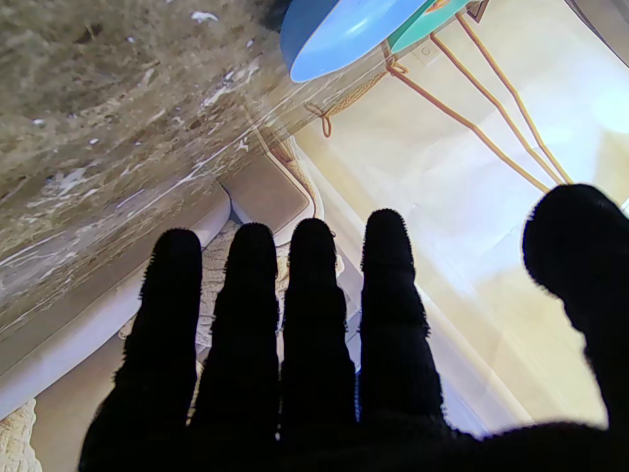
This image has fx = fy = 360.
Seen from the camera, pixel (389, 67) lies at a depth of 23 inches.
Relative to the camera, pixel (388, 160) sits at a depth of 22 inches.
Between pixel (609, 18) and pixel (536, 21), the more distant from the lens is pixel (609, 18).
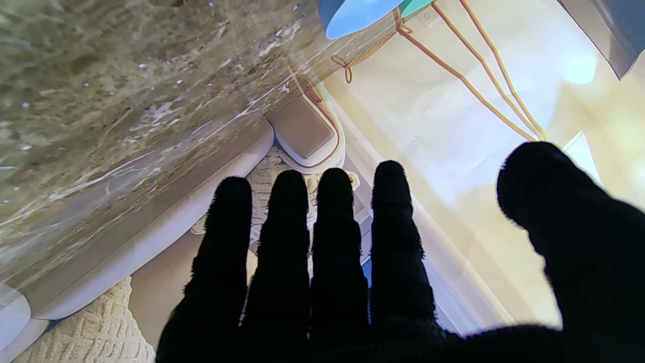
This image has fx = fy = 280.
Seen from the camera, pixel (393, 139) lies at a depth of 21 inches.
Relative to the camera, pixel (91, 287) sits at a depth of 19 inches.
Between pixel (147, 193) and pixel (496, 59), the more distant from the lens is pixel (496, 59).
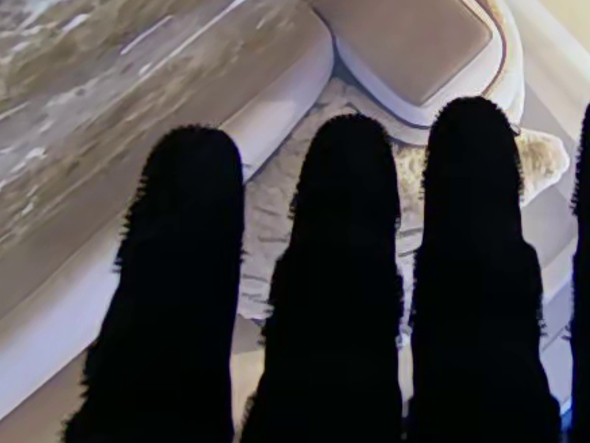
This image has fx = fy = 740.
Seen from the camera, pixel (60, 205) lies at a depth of 21 inches.
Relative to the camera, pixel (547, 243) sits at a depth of 20 inches.
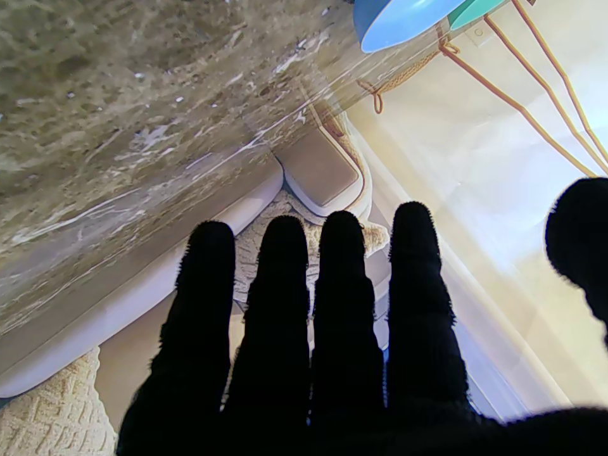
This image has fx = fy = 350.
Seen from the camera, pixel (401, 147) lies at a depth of 21 inches.
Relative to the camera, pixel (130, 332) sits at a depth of 21 inches.
